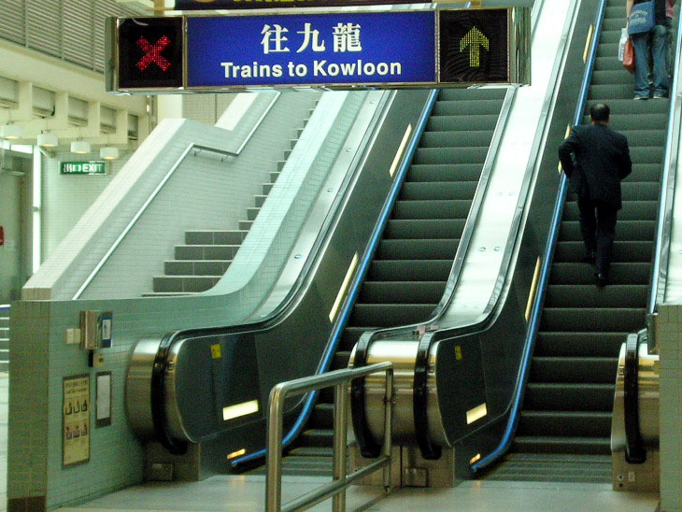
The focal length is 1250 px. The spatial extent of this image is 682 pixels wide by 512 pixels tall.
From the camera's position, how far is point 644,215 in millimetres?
11458

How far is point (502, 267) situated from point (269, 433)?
464cm

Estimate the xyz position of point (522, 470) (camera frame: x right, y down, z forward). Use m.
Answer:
(1.24, 1.46, 8.52)

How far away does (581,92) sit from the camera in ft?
45.1

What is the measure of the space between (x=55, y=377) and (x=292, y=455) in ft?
8.25

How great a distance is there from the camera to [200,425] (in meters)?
8.08

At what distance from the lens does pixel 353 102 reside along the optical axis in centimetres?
1290

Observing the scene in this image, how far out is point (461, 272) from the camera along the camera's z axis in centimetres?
979

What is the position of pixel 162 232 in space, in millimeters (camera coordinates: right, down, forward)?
(-1588, -213, 11182)

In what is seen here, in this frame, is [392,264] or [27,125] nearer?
[392,264]

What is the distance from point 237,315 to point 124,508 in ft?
8.53

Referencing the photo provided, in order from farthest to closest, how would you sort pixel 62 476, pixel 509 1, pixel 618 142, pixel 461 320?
1. pixel 509 1
2. pixel 618 142
3. pixel 461 320
4. pixel 62 476

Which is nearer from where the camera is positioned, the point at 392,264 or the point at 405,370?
the point at 405,370

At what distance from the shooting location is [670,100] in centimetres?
1242

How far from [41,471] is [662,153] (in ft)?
24.9

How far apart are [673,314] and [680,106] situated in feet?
18.7

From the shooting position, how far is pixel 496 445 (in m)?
8.95

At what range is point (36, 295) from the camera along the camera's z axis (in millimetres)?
9418

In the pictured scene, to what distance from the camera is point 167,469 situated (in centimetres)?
807

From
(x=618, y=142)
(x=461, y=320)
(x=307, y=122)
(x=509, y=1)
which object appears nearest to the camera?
(x=461, y=320)

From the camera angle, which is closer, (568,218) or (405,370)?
(405,370)

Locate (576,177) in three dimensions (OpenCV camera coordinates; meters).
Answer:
(1.98, -0.66, 10.41)

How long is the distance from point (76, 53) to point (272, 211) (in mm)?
9560
